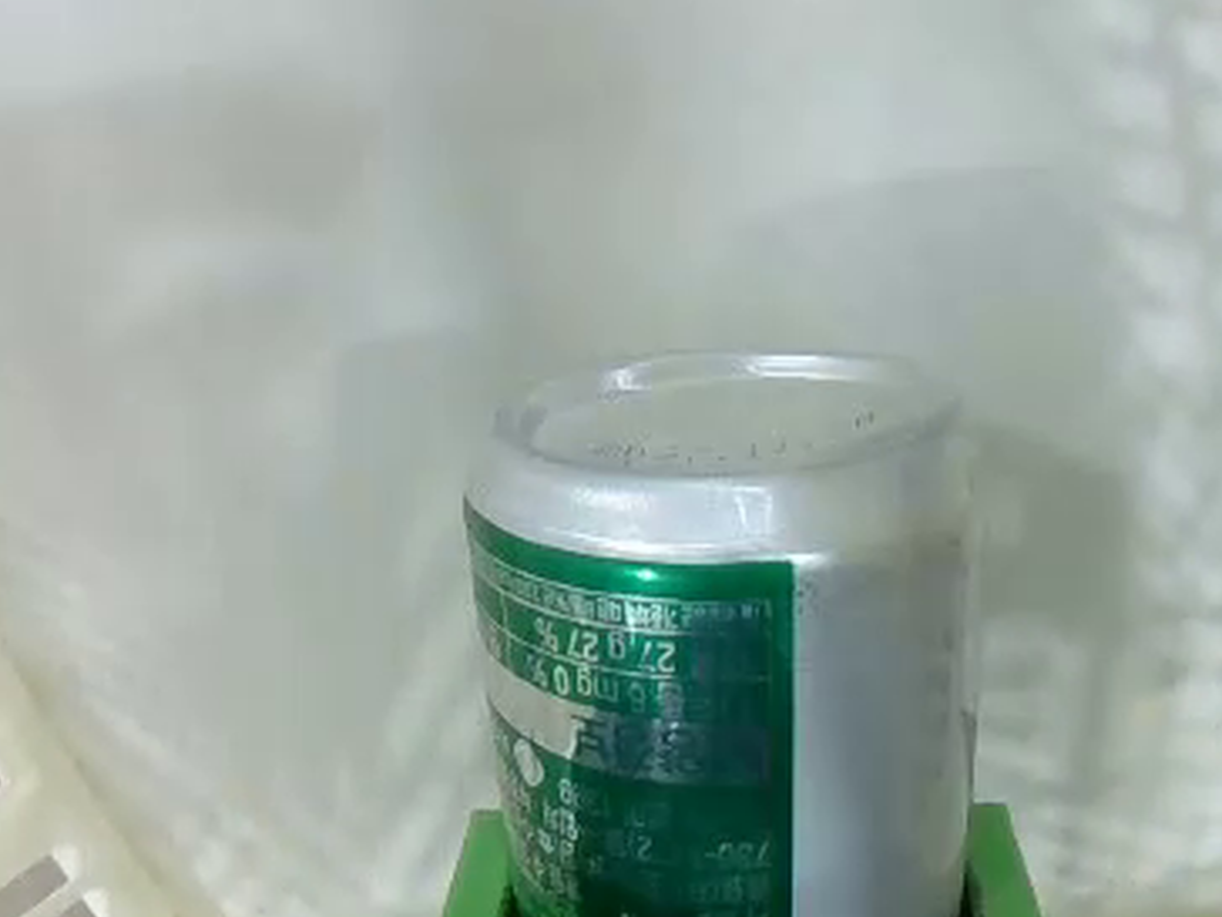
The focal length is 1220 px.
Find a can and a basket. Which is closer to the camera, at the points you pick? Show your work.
Can: pixel (723, 542), depth ≈ 9.7 cm
Basket: pixel (109, 132), depth ≈ 15.5 cm
Depths: 9.7 < 15.5
Closer: can
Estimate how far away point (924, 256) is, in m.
0.154
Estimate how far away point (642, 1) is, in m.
0.142
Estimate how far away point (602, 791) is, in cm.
10.6
